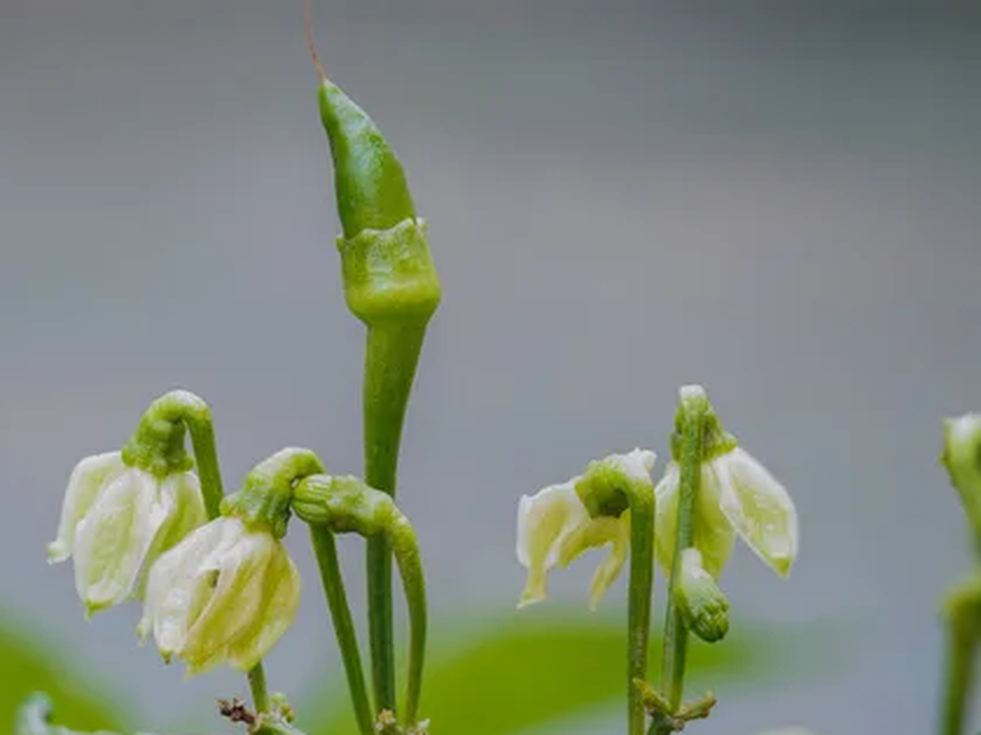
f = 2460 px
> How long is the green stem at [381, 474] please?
26 mm
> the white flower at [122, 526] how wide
10 mm
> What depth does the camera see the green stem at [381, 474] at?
164 mm
